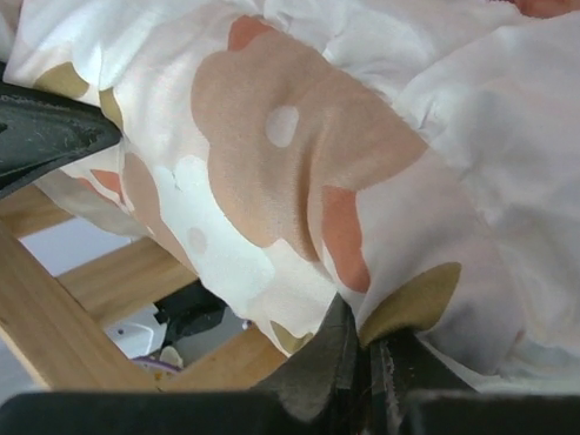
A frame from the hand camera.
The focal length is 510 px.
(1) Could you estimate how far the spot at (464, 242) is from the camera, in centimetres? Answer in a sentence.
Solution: From the lens, the spot at (464, 242) is about 10.5 cm away.
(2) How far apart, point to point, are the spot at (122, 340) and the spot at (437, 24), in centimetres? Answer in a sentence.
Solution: The estimated distance from the spot at (437, 24) to the spot at (122, 340) is 47.5 cm.
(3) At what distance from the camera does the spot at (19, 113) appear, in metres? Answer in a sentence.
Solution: In camera coordinates, the spot at (19, 113) has a depth of 0.190 m.
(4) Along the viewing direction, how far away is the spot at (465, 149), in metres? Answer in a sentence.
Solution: Measured from the camera, the spot at (465, 149) is 0.110 m away.
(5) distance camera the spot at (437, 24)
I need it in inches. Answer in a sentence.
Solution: The distance between the lens and the spot at (437, 24) is 4.7 in.
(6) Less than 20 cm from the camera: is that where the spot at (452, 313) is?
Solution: yes
